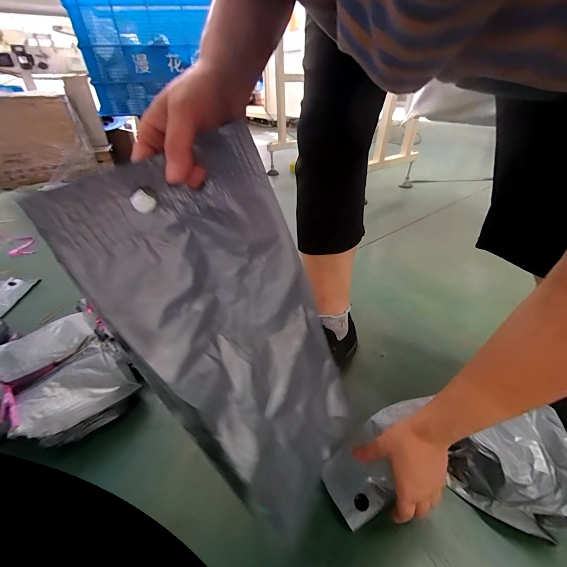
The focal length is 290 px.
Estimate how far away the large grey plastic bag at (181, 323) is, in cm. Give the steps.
Endpoints: (135, 163), (286, 542)
Real span ≈ 40.0 cm
Apparent span = √((286 − 135)² + (542 − 163)²) = 408 px
Depth = focal length × real span ÷ apparent span = 290 × 40.0 ÷ 408 = 28.4 cm
